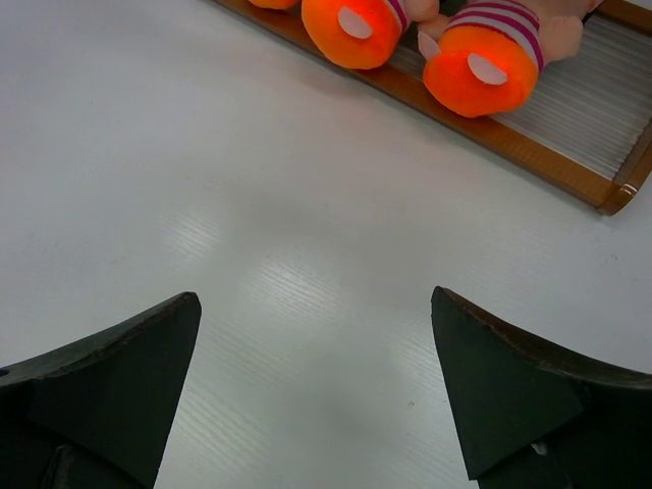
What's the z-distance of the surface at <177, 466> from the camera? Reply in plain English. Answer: I'd estimate 30.9 centimeters.
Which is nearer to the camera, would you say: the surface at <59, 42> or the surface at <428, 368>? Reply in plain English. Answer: The closer one is the surface at <428, 368>.
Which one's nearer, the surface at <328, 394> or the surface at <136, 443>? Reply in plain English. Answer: Should be the surface at <136, 443>.
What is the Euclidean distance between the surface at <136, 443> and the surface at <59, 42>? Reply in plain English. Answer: Estimated: 52.6 centimeters.
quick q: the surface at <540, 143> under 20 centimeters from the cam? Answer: No
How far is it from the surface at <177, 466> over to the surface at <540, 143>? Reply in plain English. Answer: About 39.9 centimeters, straight-line.
